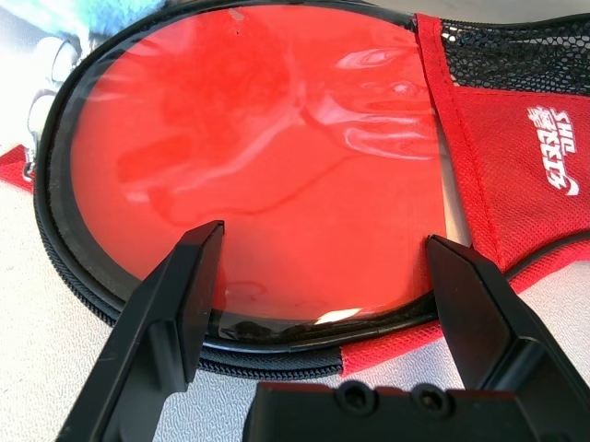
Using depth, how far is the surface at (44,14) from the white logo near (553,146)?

Taking depth into account, the surface at (44,14) and the white logo near (553,146) are 22.9cm apart.

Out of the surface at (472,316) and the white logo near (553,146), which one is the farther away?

Measured from the camera, the farther of the surface at (472,316) and the white logo near (553,146) is the white logo near (553,146).

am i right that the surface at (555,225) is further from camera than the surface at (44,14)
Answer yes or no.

No.

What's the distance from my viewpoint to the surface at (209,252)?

The surface at (209,252) appears at a camera distance of 10.2cm.

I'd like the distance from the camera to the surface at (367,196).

The depth of the surface at (367,196) is 12.9cm.

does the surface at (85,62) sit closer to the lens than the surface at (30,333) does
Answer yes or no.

No.

